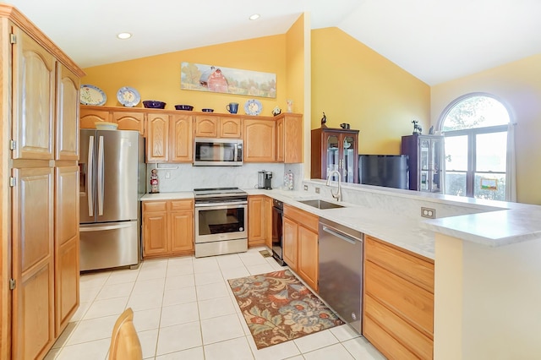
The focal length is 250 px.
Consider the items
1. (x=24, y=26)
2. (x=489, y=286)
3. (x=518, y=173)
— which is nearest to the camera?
(x=489, y=286)

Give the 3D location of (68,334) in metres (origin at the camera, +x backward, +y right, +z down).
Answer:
(-2.03, -1.63, 1.24)

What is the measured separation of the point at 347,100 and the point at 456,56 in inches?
82.0

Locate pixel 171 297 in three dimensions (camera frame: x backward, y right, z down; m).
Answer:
(-2.62, -1.03, 1.22)

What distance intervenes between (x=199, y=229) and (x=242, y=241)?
69 cm

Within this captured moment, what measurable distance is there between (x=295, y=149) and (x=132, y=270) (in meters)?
2.93

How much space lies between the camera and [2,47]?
129cm

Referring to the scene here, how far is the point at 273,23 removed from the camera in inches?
167

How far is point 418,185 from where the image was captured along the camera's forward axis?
17.3ft

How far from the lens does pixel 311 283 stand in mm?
2652

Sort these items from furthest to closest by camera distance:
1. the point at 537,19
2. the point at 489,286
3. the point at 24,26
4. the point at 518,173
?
the point at 518,173, the point at 537,19, the point at 24,26, the point at 489,286

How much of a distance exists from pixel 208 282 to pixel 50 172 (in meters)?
1.92

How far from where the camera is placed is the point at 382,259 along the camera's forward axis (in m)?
1.71

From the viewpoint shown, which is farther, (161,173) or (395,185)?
(395,185)

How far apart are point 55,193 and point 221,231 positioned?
7.43 feet

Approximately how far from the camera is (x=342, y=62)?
511 cm

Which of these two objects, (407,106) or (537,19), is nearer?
(537,19)

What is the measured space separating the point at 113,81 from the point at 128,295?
3.15 meters

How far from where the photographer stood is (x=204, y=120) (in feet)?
13.1

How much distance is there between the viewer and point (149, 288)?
2.79 m

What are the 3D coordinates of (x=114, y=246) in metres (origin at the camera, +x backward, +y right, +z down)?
(-3.19, -1.97, 0.84)

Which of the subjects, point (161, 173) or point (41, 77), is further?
point (161, 173)

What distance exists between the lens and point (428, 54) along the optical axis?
4941 millimetres
